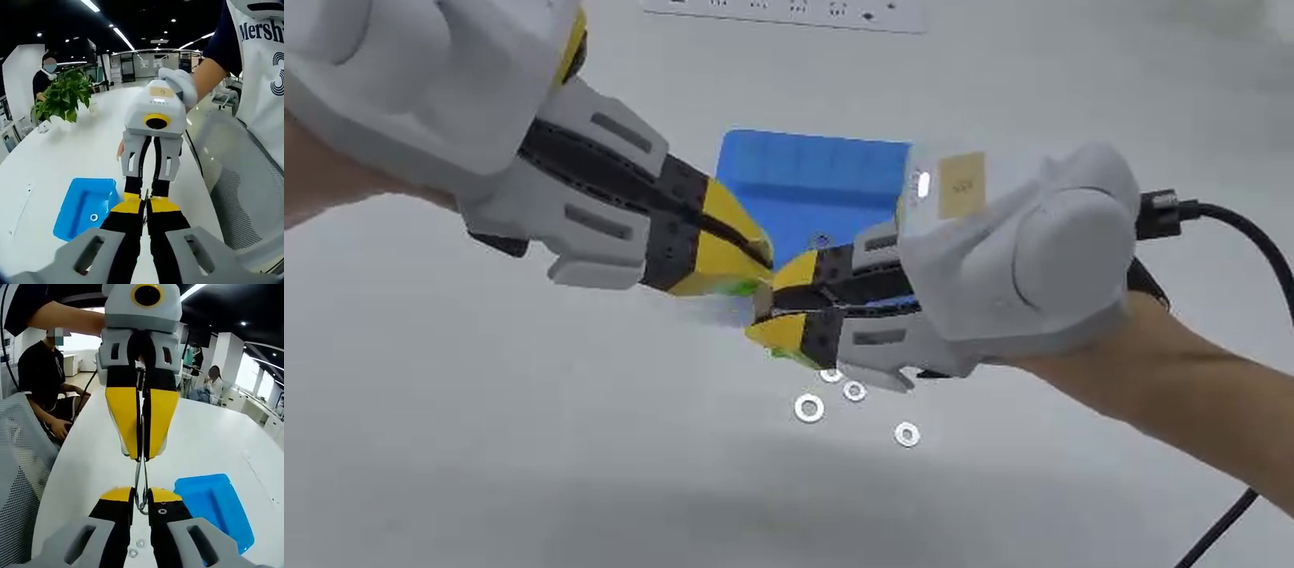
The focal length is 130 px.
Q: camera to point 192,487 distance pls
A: 0.206 m
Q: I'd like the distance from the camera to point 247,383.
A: 3.563 m
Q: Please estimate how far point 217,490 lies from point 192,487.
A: 0.070 m
